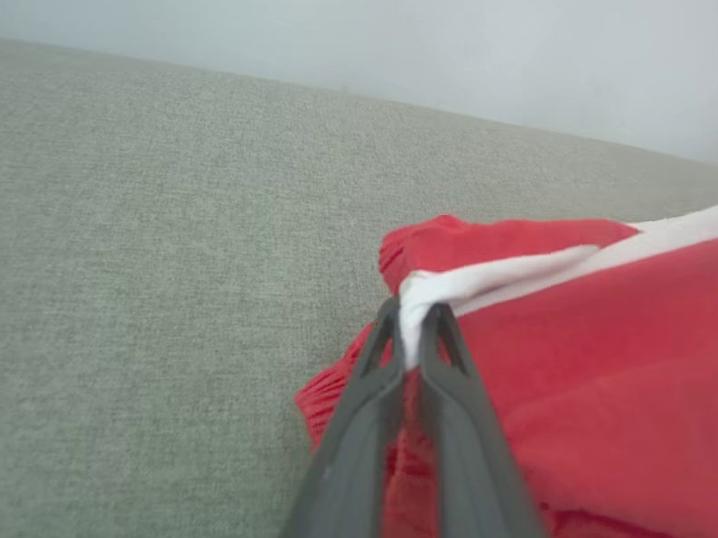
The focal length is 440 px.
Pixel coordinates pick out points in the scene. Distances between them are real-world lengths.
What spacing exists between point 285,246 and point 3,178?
0.377 feet

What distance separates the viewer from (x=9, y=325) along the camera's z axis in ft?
0.475

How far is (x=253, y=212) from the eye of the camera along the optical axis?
0.199m

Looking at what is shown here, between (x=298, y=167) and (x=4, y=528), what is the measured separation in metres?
0.177

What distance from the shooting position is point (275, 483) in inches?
5.00

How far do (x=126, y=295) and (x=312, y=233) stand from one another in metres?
0.075

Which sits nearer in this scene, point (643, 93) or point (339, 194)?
point (339, 194)

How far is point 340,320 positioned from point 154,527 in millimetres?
86

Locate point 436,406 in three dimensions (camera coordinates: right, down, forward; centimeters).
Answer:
(1.4, 2.4, 7.4)

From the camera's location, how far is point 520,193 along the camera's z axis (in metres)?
0.257

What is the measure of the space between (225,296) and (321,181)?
0.278ft

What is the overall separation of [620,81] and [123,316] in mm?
564

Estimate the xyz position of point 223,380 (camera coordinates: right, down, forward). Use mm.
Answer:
(-43, 36, 144)

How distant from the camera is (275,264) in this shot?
180 millimetres

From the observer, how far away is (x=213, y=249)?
180 mm

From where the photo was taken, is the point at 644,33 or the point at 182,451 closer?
the point at 182,451

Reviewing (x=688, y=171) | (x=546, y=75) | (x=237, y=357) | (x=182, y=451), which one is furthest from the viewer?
(x=546, y=75)

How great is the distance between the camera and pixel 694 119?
534 mm

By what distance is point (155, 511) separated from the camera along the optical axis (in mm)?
118

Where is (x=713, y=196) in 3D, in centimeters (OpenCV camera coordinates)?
(28.7, -6.0, 32.4)

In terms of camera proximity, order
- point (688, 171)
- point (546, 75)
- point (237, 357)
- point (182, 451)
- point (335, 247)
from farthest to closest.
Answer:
point (546, 75), point (688, 171), point (335, 247), point (237, 357), point (182, 451)

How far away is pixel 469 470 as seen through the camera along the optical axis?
61 mm

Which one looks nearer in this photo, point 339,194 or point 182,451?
point 182,451
